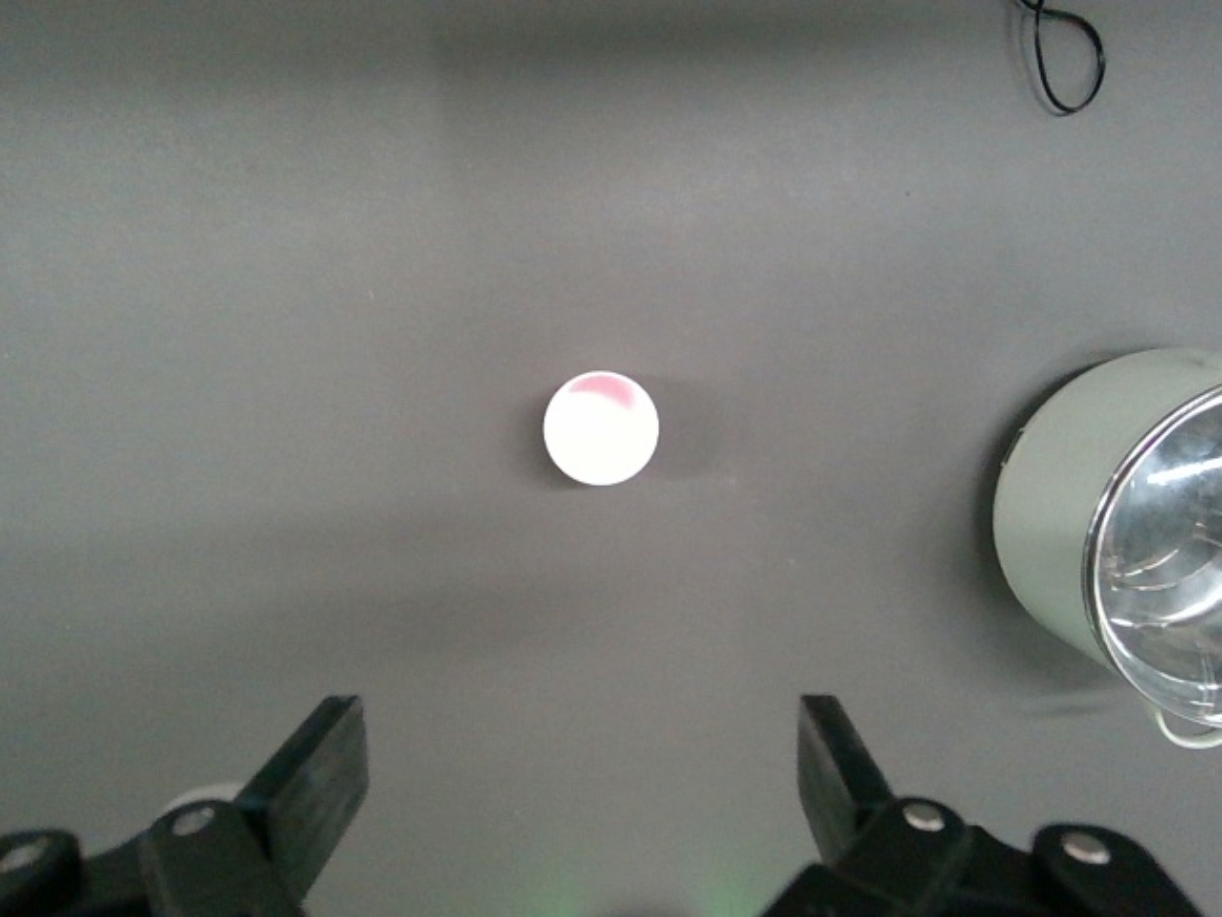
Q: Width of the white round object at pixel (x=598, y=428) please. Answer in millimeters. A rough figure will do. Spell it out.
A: eighty-four millimetres
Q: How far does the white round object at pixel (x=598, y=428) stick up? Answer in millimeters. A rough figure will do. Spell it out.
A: twenty-eight millimetres
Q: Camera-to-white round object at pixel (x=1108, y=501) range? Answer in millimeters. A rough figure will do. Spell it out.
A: four hundred seventy-one millimetres
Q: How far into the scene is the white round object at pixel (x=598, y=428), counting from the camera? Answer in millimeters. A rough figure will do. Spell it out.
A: five hundred sixty-one millimetres
